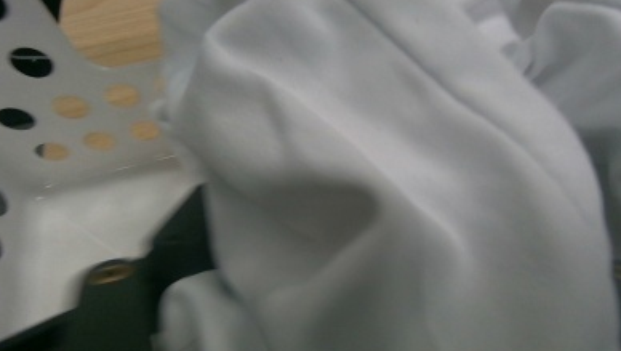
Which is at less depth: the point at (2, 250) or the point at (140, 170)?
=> The point at (2, 250) sits closer.
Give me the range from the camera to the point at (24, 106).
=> Estimated at 0.093 m.
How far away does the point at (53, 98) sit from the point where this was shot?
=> Roughly 0.094 m from the viewpoint.
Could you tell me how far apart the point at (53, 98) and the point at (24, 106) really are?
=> Close to 0.008 m.
